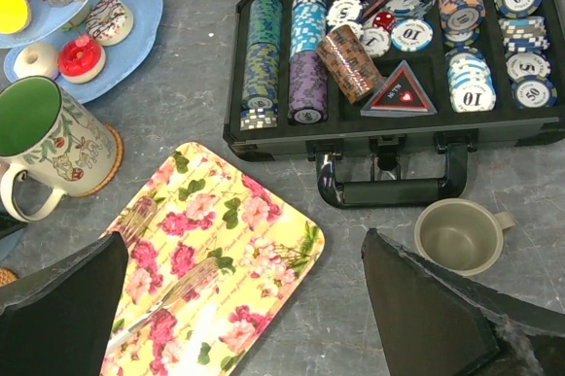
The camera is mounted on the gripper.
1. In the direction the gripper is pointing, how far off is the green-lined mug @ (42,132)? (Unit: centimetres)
About 25.2 centimetres.
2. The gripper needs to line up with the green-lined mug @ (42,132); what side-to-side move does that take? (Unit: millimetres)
I'd say 218 millimetres to the left.
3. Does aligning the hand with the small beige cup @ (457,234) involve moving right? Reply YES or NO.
YES
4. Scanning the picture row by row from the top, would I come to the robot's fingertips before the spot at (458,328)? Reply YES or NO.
YES.
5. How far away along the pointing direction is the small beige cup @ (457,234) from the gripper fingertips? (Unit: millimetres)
134 millimetres or so.
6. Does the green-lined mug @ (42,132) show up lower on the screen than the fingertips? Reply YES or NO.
NO.
